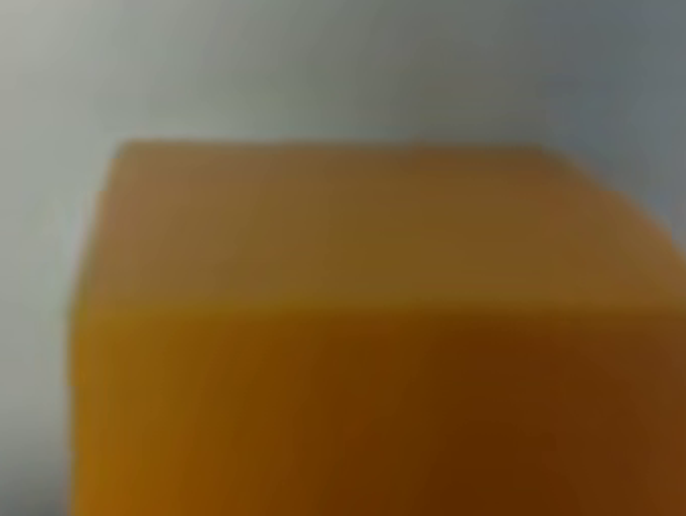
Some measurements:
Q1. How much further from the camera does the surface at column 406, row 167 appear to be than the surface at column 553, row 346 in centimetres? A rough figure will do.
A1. About 3 centimeters.

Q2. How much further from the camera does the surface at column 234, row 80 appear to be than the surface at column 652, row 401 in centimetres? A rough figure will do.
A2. About 3 centimeters.

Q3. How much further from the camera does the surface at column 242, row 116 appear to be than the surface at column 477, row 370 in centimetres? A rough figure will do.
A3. About 3 centimeters.

